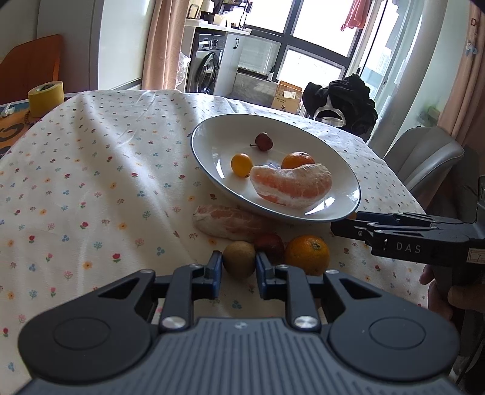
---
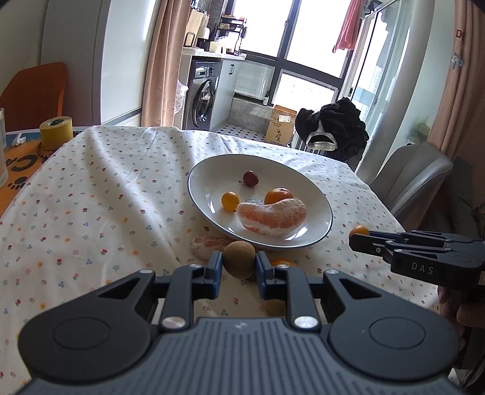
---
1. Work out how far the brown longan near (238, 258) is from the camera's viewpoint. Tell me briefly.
Around 13.9 cm.
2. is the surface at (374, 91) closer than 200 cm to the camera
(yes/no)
yes
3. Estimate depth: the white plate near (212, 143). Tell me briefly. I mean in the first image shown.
That's 26.2 cm.
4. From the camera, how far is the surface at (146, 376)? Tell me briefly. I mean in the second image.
The camera is 3.7 cm from the surface at (146, 376).
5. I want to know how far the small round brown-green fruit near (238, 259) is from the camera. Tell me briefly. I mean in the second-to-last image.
The small round brown-green fruit near (238, 259) sits about 14.0 cm away.
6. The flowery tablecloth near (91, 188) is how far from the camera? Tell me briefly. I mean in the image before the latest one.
Roughly 19.0 cm from the viewpoint.
